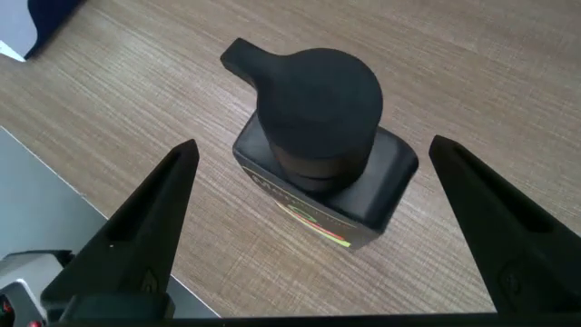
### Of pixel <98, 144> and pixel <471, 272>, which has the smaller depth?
pixel <471, 272>

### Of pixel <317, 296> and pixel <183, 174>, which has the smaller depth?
pixel <183, 174>

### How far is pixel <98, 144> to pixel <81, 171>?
approx. 1.0 inches

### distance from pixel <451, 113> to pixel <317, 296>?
approx. 6.2 inches

